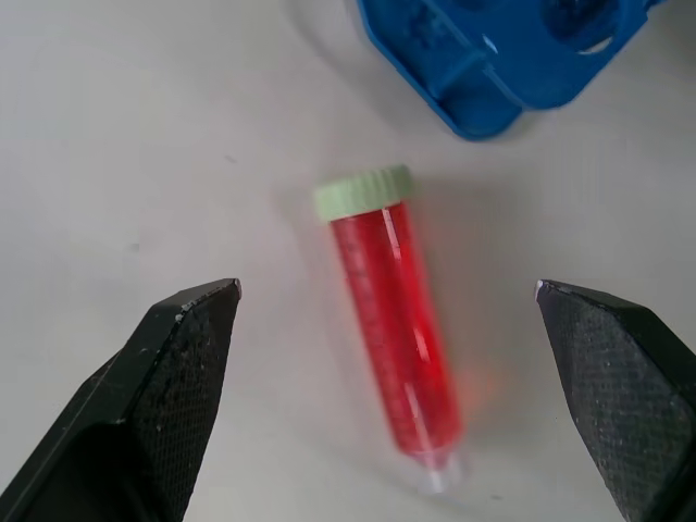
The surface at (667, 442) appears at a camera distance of 6.0 centimetres.
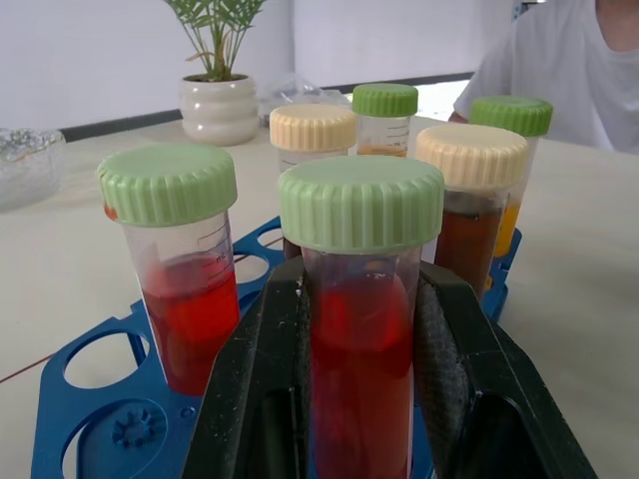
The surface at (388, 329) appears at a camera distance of 7.8 centimetres.
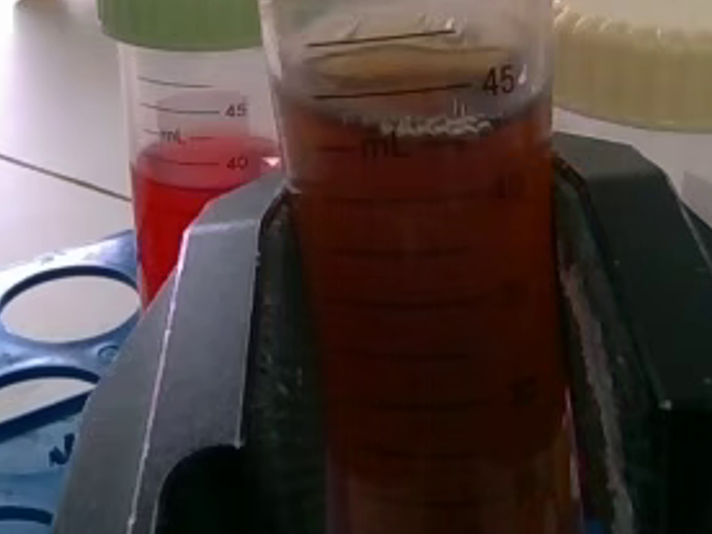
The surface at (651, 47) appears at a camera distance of 12.7 centimetres.
